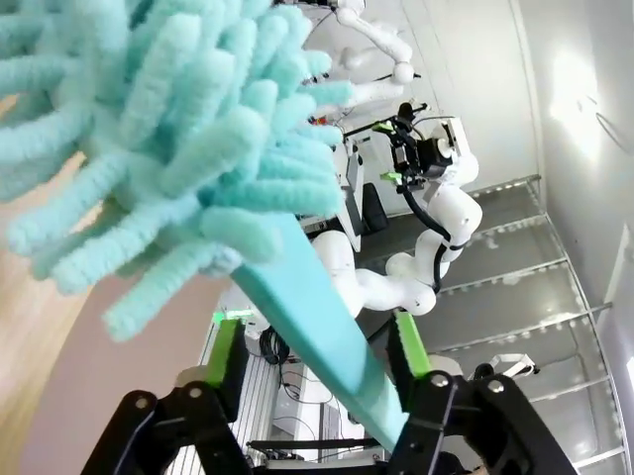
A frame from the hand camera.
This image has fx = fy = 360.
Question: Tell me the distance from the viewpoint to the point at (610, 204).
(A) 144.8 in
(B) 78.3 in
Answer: B

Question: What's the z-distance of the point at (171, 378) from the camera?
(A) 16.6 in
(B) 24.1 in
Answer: B

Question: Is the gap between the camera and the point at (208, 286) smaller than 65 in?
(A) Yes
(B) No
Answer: A

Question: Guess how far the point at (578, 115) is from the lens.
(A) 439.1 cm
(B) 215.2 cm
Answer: B

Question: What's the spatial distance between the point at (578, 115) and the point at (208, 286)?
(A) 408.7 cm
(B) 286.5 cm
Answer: B

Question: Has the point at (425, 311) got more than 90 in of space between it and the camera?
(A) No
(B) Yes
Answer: A

